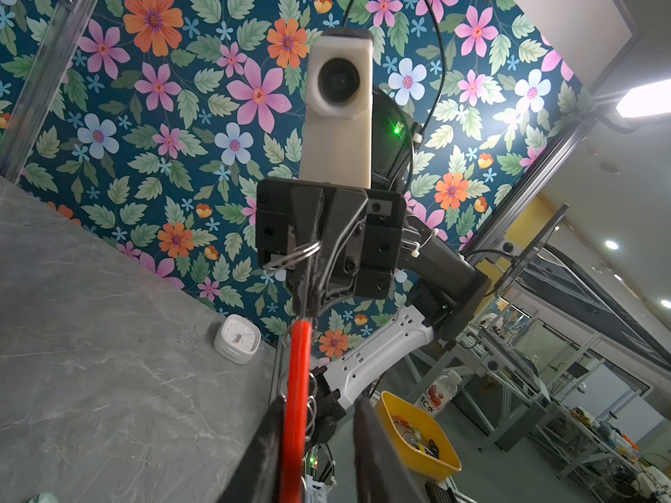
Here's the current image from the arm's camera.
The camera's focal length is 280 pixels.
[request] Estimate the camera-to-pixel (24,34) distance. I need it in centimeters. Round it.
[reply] 50 cm from the camera.
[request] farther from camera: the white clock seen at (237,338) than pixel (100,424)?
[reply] Yes.
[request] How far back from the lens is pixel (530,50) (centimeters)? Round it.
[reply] Roughly 68 cm from the viewpoint.
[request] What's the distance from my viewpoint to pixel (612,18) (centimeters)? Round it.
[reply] Somewhere near 78 cm.
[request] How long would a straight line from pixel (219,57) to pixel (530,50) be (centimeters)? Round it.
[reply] Just about 71 cm.
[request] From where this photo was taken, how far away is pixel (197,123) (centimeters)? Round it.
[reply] About 64 cm.
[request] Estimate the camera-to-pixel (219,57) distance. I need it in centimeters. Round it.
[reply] Pixel (219,57) sits about 61 cm away.
